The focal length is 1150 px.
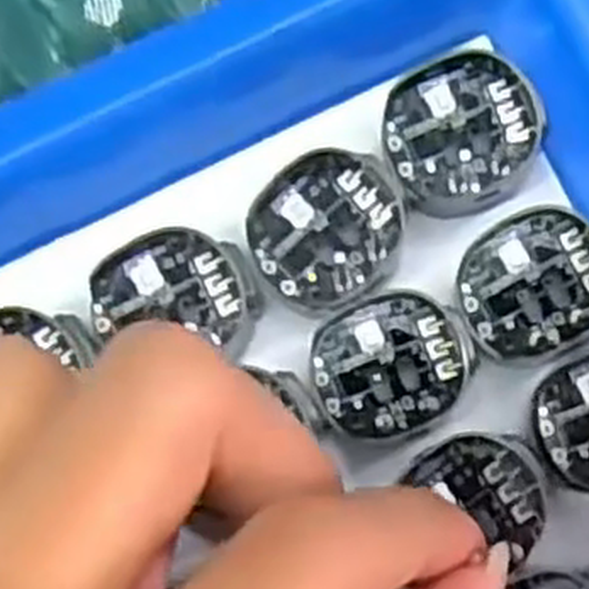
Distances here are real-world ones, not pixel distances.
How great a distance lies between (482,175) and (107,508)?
0.345ft

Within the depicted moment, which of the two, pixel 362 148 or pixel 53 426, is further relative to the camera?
pixel 362 148

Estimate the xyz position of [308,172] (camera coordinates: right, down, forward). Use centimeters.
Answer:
(0.3, -2.2, 21.1)

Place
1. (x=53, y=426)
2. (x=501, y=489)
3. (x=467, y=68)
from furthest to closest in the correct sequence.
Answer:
(x=467, y=68), (x=501, y=489), (x=53, y=426)

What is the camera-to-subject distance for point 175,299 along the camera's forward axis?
20.8 cm

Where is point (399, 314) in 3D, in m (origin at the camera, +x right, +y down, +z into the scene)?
(0.019, 0.004, 0.204)

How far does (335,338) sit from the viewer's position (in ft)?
0.671

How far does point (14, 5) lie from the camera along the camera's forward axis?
257 mm

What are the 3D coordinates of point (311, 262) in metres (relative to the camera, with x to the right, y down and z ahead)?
(0.003, -0.006, 0.208)

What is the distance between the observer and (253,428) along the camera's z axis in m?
0.146

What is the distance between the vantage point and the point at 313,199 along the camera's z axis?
8.26 inches

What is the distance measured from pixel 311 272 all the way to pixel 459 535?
6.1 centimetres

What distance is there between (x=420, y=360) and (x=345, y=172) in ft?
0.119

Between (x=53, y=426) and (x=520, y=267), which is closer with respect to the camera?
(x=53, y=426)

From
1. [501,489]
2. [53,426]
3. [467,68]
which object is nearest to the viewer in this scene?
[53,426]

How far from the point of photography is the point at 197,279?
0.208 metres

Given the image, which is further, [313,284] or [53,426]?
[313,284]

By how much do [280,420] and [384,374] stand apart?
0.055 metres

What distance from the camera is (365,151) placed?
21.0 cm

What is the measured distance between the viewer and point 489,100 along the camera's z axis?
0.687 feet

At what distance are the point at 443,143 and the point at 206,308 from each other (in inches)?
2.04

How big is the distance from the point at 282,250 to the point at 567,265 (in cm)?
5.1

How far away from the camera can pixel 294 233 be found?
209mm
